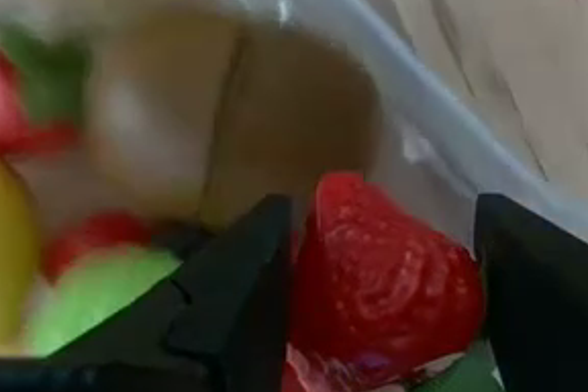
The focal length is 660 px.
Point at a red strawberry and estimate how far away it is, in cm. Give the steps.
Position in the image: (386, 295)
Edge pixels: (386, 197), (386, 382)
Size in the image = 382 - 197 = 185 px
Physical size: about 2.7 cm
Depth = focal length * physical size / size in the image = 660 * 2.7 / 185 = 9.6 cm
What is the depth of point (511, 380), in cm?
8.9
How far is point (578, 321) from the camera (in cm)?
7.2
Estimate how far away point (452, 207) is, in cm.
17.6
